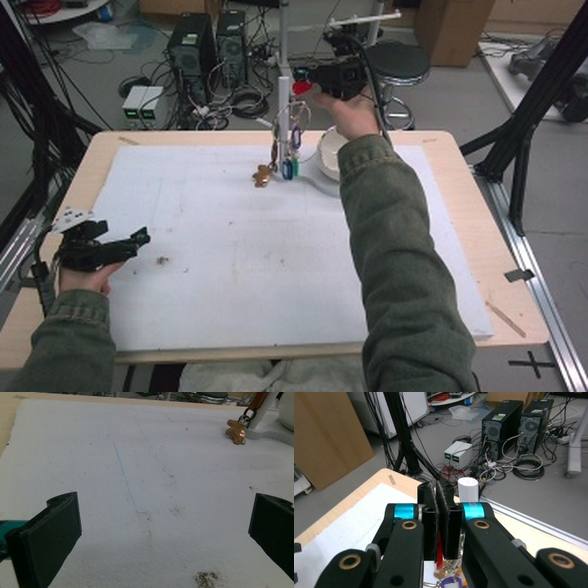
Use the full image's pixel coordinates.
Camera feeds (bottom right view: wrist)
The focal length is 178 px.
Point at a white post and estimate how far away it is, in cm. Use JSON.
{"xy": [468, 488], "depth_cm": 17.5}
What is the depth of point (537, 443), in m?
1.437
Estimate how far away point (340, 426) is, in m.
1.742
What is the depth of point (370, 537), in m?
0.482
